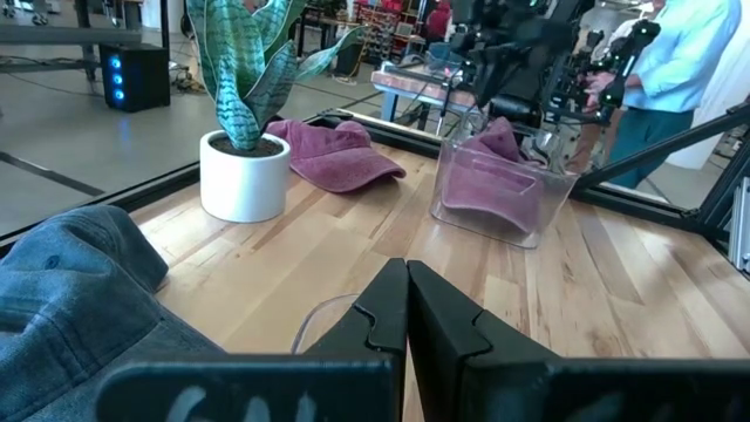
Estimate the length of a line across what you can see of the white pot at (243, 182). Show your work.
Real size ≈ 9.1 cm
Edge pixels: (200, 174), (287, 180)
Apparent size = sqrt((287 - 200)^2 + (180 - 174)^2) = 87 px
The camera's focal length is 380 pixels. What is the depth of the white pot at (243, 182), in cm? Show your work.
Distance from the camera = focal length * real size / apparent size = 380 * 9.1 / 87 = 39.7 cm
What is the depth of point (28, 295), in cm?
20.6
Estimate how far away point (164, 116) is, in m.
3.287
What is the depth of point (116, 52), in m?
2.978
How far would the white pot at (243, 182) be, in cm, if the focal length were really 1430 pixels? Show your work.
Distance from the camera = focal length * real size / apparent size = 1430 * 9.1 / 87 = 149.6 cm
